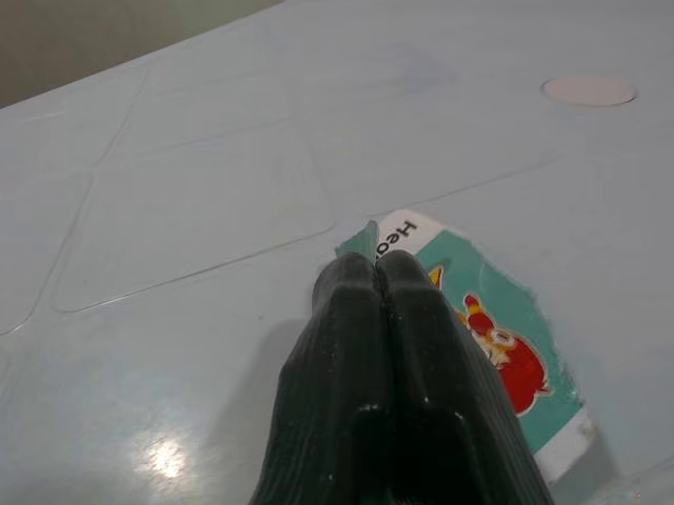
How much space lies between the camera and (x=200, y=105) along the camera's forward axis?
0.281 metres

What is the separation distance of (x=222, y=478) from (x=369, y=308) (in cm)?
6.1

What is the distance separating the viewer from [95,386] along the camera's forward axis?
0.396 feet

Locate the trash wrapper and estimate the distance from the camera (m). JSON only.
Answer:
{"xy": [486, 336], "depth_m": 0.109}

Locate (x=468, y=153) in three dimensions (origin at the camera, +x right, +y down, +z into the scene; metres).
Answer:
(0.062, -0.043, 0.201)

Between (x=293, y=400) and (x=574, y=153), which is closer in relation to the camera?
(x=293, y=400)

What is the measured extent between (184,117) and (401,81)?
0.465 ft

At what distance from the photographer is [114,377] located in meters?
0.123

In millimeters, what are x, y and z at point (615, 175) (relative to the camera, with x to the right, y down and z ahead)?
(116, -29, 176)

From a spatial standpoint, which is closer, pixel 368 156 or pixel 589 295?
pixel 589 295

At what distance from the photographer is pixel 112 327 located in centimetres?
13.7

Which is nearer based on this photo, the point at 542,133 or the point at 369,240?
the point at 369,240

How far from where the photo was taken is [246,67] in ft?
1.112

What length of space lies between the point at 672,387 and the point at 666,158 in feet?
0.401

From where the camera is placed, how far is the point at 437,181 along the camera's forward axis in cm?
18.4

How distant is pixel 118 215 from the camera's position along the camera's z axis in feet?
0.616

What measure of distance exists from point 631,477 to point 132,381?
0.409ft

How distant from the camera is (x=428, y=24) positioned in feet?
1.267
